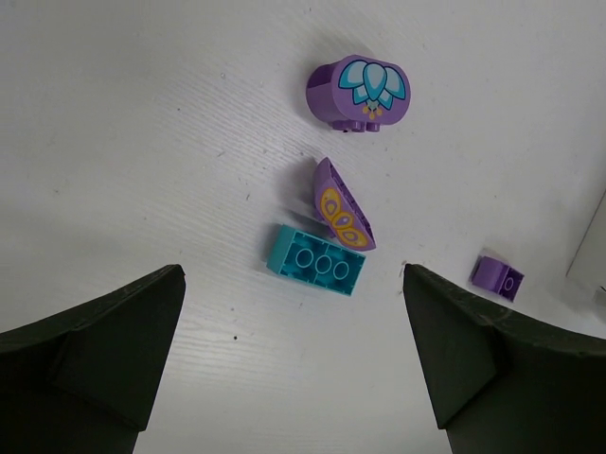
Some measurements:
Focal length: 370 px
Question: How wide is the oblong teal studded brick at pixel (315,260), so I know how far to open the claw?
Answer: 3.1cm

Question: Need depth of the small purple brick at pixel (498,278) from the camera.
Answer: 35.8cm

Question: Quick one: depth of the teal petal design?
Answer: 22.6cm

Question: distance from camera to the oblong teal studded brick at pixel (315,260)?
Answer: 24.8cm

